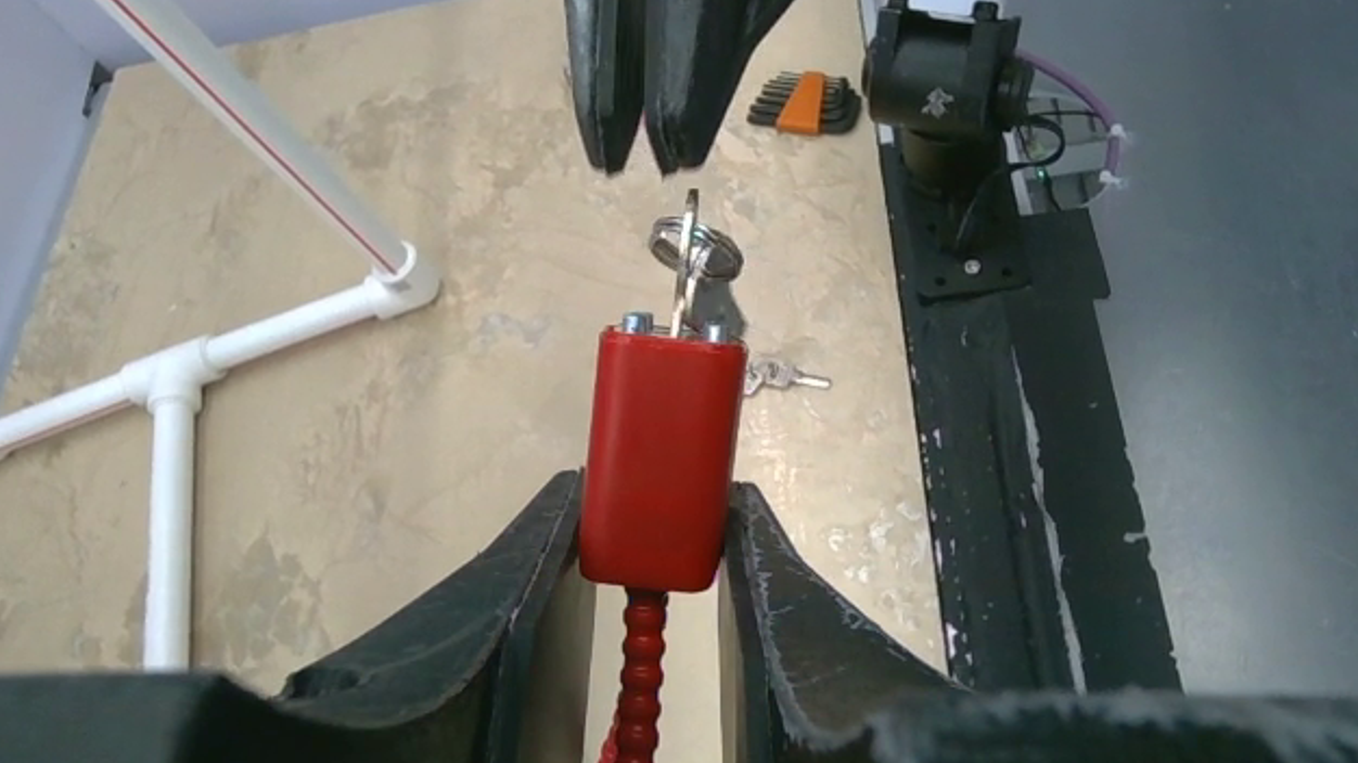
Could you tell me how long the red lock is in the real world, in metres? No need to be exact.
0.03 meters.
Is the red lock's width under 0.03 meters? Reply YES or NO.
YES.
